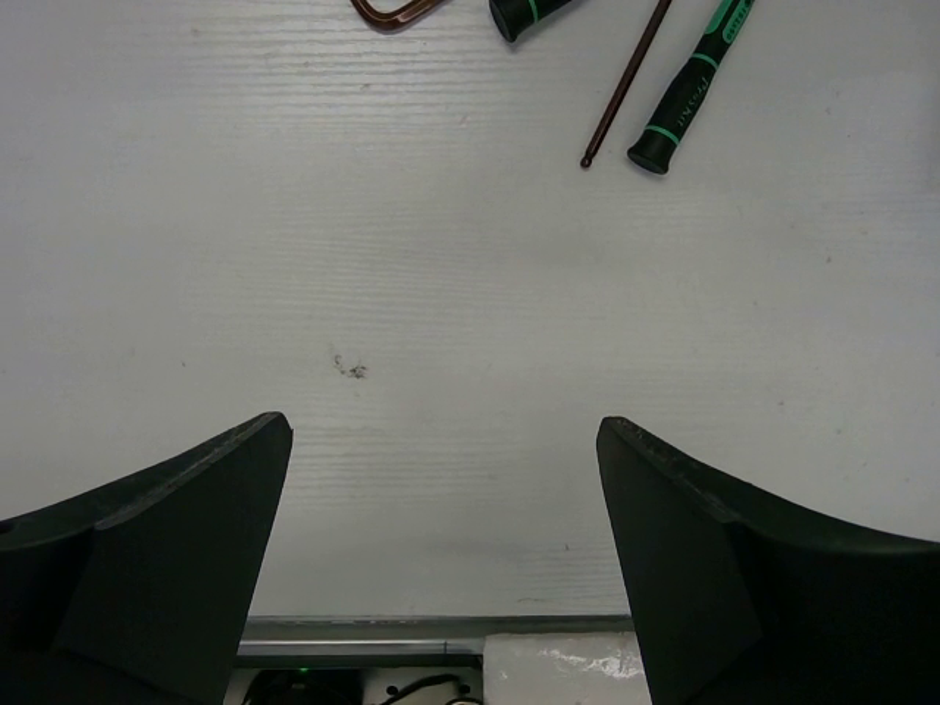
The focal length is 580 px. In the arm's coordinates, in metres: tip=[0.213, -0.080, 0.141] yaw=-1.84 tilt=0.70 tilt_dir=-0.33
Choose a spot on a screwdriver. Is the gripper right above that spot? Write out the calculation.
Screwdriver: at (691, 88)
Going straight down, the gripper lands at: (440, 346)
Offset right in the picture ≈ 0.106 m
Offset up in the picture ≈ 0.113 m
Picture right, in the arm's axes = (cos(yaw), sin(yaw)) = (cos(-1.84), sin(-1.84)) = (-0.266, -0.964)
Picture up, in the arm's axes = (-sin(yaw), cos(yaw)) = (0.964, -0.266)
Move = offset right × picture right + offset up × picture up = 0.106 × (-0.266, -0.964) + 0.113 × (0.964, -0.266) = (0.081, -0.132) m
Goal = tip + move = (0.213, -0.080) + (0.081, -0.132) = (0.294, -0.212) m
Length of the move = √(0.081² + (-0.132)²) = 0.155 m
Lined up (within 0.02 m)? 0.155 ≥ 0.02, so no
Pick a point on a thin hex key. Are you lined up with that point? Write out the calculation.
Thin hex key: at (624, 81)
Going straight down, the gripper lands at: (440, 346)
Offset right in the picture ≈ 0.081 m
Offset up in the picture ≈ 0.119 m
Picture right, in the arm's axes = (cos(yaw), sin(yaw)) = (cos(-1.84), sin(-1.84)) = (-0.266, -0.964)
Picture up, in the arm's axes = (-sin(yaw), cos(yaw)) = (0.964, -0.266)
Move = offset right × picture right + offset up × picture up = 0.081 × (-0.266, -0.964) + 0.119 × (0.964, -0.266) = (0.093, -0.110) m
Goal = tip + move = (0.213, -0.080) + (0.093, -0.110) = (0.306, -0.190) m
Length of the move = √(0.093² + (-0.110)²) = 0.144 m
Lined up (within 0.02 m)? 0.144 ≥ 0.02, so no
